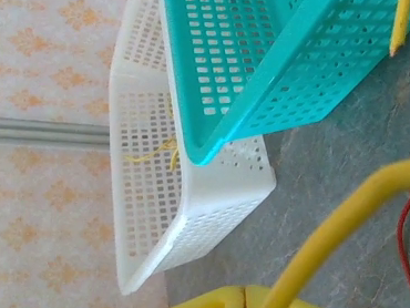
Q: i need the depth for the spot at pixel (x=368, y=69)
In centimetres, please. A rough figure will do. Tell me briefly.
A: Looking through the camera, the spot at pixel (x=368, y=69) is about 28 cm away.
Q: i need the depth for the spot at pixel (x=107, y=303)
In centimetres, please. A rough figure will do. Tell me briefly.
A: Looking through the camera, the spot at pixel (x=107, y=303) is about 74 cm away.
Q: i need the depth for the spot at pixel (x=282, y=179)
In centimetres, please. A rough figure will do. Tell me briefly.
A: Looking through the camera, the spot at pixel (x=282, y=179) is about 40 cm away.
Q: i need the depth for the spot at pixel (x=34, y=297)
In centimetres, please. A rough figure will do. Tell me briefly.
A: Looking through the camera, the spot at pixel (x=34, y=297) is about 71 cm away.
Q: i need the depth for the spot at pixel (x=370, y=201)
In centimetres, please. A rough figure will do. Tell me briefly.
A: Looking through the camera, the spot at pixel (x=370, y=201) is about 4 cm away.
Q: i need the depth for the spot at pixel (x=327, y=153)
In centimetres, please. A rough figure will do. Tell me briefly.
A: Looking through the camera, the spot at pixel (x=327, y=153) is about 34 cm away.
